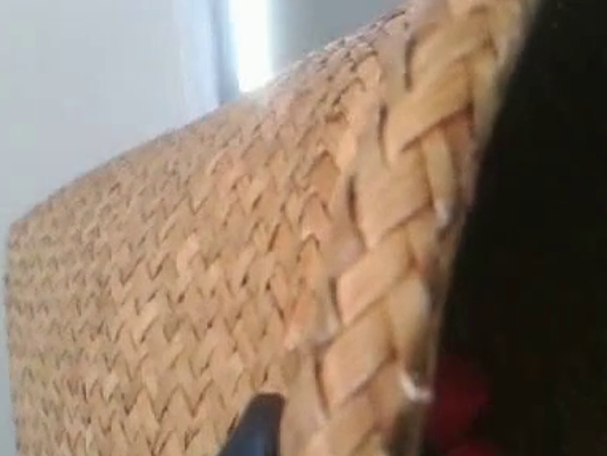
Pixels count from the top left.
[request] How far away does the spot at (113,80) sit from the point where this was shot (metres)?
[reply] 0.703
[request] How far does the spot at (413,322) lie from the point of view of this shot (metres)?
[reply] 0.072
[request] How far away does the spot at (69,77) sit from the point where this was shot (metres)?
[reply] 0.682
